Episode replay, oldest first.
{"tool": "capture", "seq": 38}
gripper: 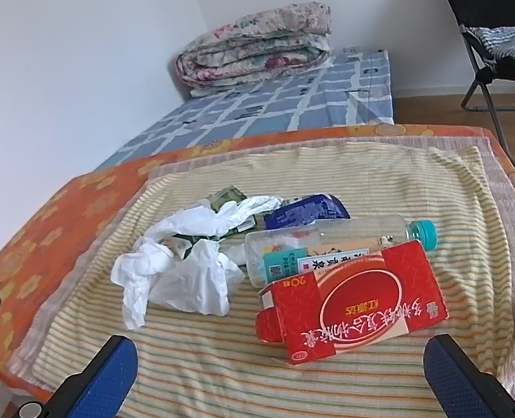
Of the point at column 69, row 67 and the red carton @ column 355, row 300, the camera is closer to the red carton @ column 355, row 300.
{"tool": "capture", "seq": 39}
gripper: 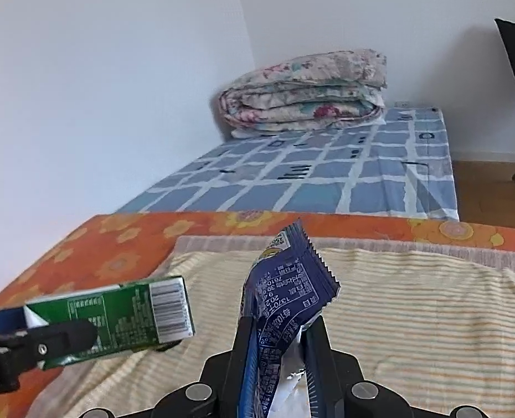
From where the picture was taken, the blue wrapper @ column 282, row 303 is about 10.8 cm away.
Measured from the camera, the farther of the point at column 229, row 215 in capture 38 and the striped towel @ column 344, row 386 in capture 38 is the point at column 229, row 215 in capture 38.
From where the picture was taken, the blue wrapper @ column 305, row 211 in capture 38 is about 39.8 cm away.
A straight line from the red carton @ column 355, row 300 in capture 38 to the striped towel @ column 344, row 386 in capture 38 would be 6.9 cm long.
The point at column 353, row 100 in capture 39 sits 130.0 cm from the camera.
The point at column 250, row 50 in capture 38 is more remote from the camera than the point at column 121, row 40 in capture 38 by 18.8 cm.
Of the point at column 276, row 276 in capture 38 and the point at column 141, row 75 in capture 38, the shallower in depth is the point at column 276, row 276 in capture 38.
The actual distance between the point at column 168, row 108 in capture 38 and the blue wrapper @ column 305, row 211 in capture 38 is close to 131.9 cm.
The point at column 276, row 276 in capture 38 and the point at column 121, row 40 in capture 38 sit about 135.8 cm from each other.
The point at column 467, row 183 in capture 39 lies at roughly 132.2 cm from the camera.
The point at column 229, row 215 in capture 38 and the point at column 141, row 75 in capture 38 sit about 126.9 cm from each other.
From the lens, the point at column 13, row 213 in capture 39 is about 74.8 cm away.
